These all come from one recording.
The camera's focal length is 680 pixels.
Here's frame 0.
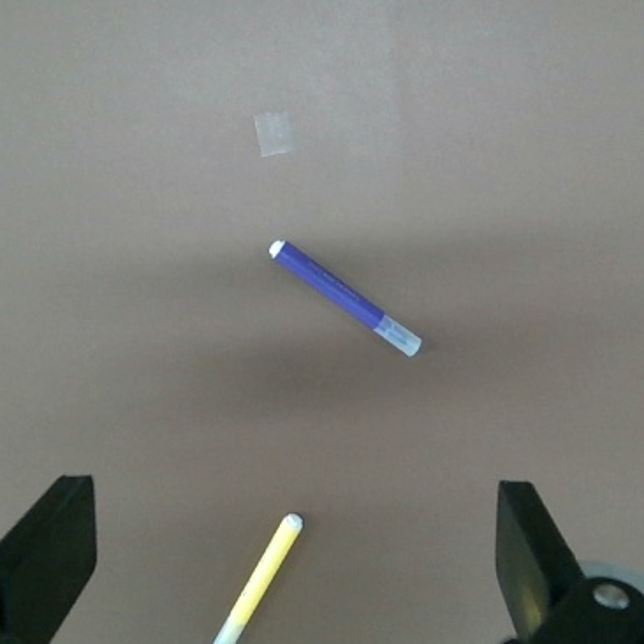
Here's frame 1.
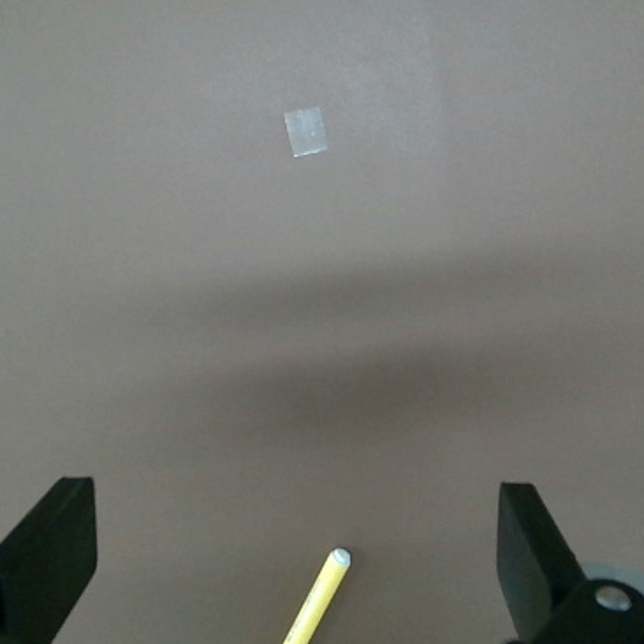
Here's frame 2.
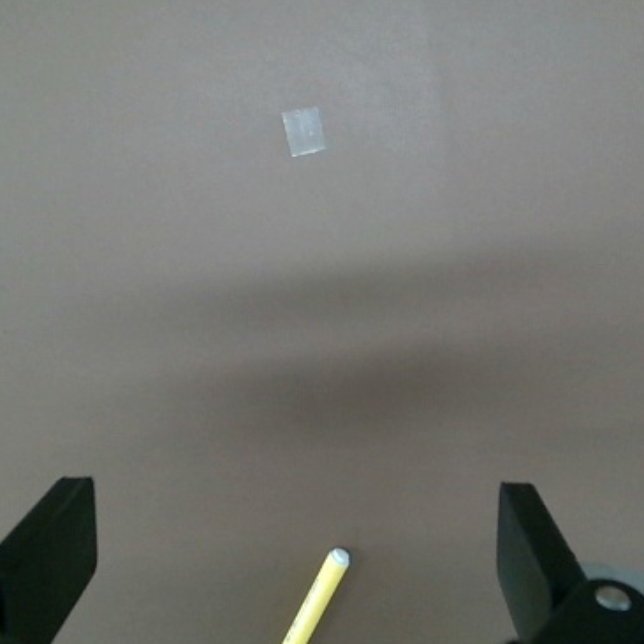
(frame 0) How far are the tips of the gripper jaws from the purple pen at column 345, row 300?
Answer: around 34.6 cm
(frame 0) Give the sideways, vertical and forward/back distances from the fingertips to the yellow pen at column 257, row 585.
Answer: left by 5.7 cm, down by 24.5 cm and forward by 35.4 cm
